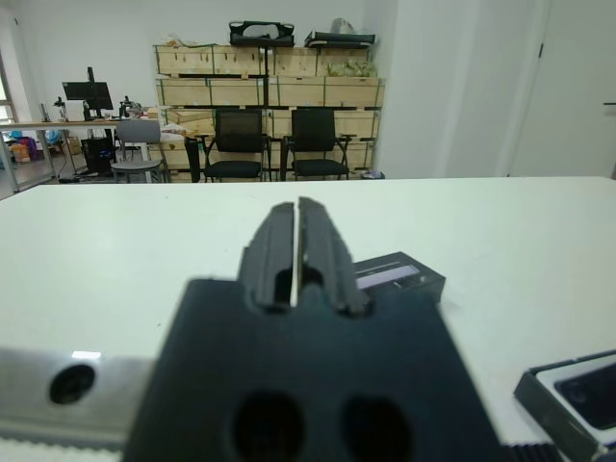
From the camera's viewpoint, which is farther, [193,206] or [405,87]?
[405,87]

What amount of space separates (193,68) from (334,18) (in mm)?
1474

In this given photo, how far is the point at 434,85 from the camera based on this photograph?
7.647 feet

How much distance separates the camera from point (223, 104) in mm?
2777

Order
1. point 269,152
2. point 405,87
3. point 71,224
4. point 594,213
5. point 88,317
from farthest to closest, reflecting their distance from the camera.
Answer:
point 269,152
point 405,87
point 594,213
point 71,224
point 88,317

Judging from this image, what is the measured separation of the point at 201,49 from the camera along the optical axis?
2607 mm

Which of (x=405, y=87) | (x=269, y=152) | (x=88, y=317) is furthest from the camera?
(x=269, y=152)

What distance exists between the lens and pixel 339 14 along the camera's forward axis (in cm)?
280.2

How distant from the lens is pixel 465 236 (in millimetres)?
388

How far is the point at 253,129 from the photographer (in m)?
2.661

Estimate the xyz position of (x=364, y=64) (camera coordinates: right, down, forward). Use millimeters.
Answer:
(667, -1589, 2678)

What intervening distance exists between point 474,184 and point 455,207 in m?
0.205

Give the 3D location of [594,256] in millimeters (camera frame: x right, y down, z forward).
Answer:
(362, 29, 331)

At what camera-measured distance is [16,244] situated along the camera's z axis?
356mm

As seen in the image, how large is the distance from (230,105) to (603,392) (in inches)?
120.23

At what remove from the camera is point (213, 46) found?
8.528ft

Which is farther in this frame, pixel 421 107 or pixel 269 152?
pixel 269 152

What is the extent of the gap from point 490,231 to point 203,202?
18.26 inches

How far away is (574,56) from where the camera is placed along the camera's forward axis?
5.949 ft

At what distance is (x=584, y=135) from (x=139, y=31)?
408.4 cm

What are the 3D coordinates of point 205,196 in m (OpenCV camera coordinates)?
(-0.172, -0.070, 0.554)

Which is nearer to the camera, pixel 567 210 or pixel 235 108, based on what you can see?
pixel 567 210

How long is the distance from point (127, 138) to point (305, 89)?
170.0 cm
